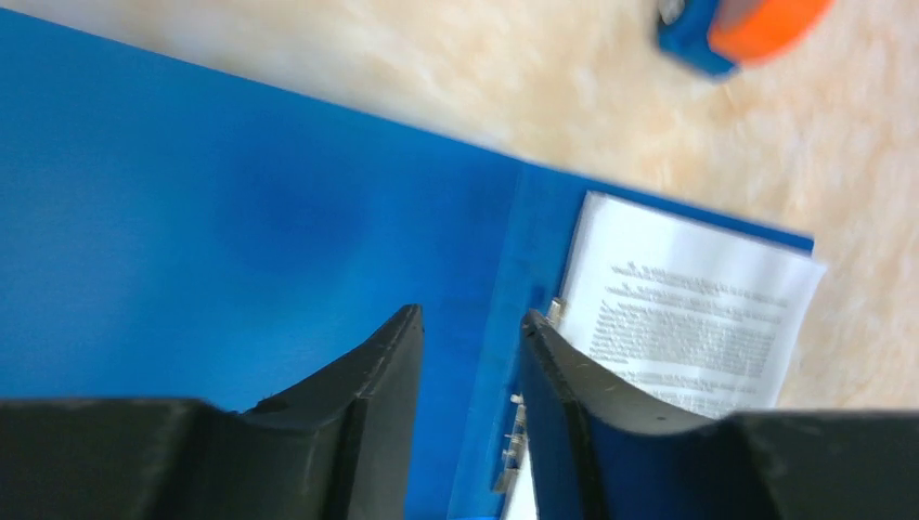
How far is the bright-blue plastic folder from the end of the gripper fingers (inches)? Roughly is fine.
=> Around 5 in.
